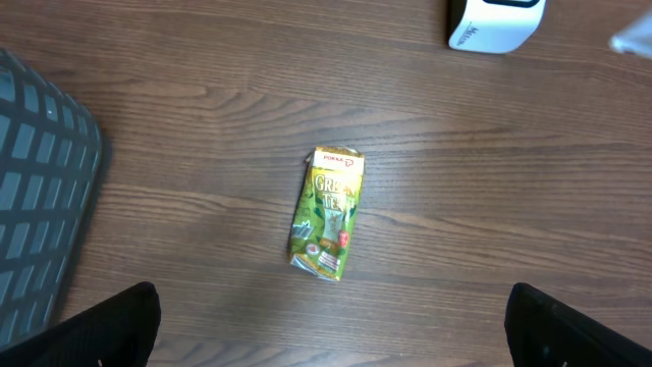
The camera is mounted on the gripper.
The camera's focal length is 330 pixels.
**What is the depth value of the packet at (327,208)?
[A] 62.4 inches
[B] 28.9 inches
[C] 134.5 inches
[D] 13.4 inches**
[D]

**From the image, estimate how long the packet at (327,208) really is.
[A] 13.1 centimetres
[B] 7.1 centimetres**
[A]

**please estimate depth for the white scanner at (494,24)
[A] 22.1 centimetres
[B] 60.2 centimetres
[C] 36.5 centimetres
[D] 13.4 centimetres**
[C]

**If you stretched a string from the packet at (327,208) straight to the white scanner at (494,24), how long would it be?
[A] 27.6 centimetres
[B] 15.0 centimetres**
[A]

